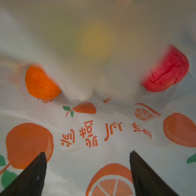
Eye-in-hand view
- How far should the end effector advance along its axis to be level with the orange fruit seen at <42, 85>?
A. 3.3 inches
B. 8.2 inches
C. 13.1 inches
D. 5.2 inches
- D
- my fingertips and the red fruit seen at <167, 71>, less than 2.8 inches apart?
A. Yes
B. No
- B
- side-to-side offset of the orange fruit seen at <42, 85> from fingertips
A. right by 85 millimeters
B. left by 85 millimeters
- B
